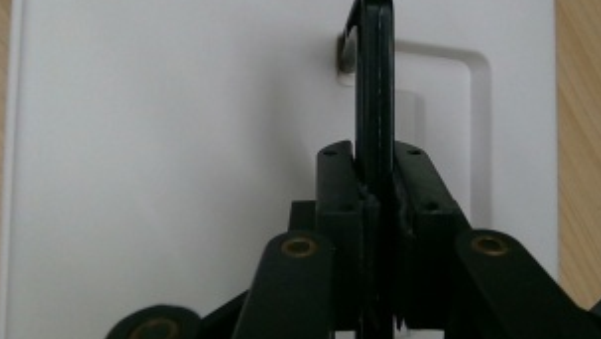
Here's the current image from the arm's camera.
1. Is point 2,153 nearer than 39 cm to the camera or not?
Yes
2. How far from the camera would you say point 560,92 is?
25.8 cm
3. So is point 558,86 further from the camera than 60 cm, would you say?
No
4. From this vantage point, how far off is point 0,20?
19.1 cm
